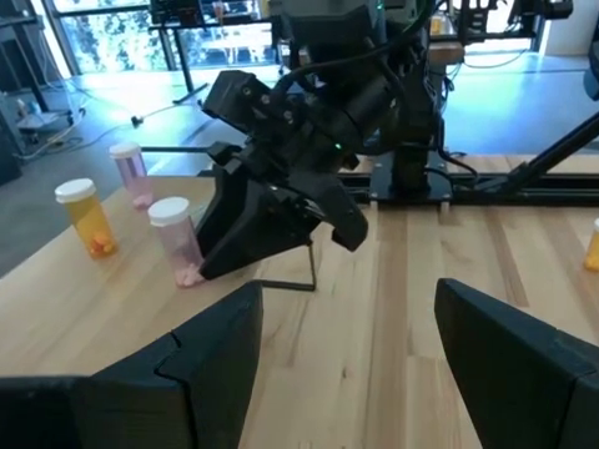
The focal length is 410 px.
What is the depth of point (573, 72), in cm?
392.6
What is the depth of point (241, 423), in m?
0.087
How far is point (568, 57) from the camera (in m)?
4.328
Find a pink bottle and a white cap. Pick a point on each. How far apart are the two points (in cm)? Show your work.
Pink bottle: at (125, 151), depth ≈ 40.5 cm
White cap: at (77, 188), depth ≈ 31.9 cm
Offset in the image plane ≈ 4.6 cm
Depth offset = 40.5 − 31.9 = 8.6 cm
Straight-line distance = √(offset in the image plane² + depth offset²) = √(4.6² + 8.6²) = 9.8 cm
